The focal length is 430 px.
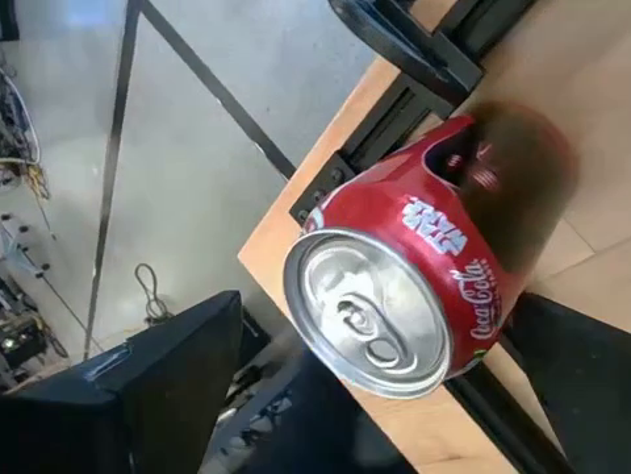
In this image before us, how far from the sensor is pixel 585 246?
0.606ft

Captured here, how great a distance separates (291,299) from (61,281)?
4.145 meters

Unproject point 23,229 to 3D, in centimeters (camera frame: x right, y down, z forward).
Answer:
(-247.9, -6.1, 371.9)

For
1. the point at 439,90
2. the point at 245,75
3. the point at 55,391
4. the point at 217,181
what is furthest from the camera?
the point at 217,181

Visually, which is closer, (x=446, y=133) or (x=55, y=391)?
(x=55, y=391)

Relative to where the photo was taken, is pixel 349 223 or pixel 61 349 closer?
pixel 349 223

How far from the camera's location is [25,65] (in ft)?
7.675

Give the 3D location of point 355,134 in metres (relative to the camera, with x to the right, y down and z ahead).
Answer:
(0.021, -0.052, 0.216)

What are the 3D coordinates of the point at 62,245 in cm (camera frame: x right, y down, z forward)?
(-185.9, 6.4, 321.4)

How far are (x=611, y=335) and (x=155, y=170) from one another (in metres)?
2.050

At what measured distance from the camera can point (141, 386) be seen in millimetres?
65

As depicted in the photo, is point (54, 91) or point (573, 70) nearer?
point (573, 70)

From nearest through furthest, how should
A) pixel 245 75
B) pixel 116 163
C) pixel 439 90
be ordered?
1. pixel 439 90
2. pixel 245 75
3. pixel 116 163

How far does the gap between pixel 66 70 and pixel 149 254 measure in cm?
97.6

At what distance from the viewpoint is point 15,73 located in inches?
97.33

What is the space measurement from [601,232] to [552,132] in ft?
0.162

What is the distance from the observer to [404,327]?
0.335ft

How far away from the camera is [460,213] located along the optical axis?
0.338ft

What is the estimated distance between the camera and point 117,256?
8.789 feet

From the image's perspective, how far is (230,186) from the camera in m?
1.639

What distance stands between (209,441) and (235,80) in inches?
56.11

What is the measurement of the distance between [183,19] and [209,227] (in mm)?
810

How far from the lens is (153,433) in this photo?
0.065 meters
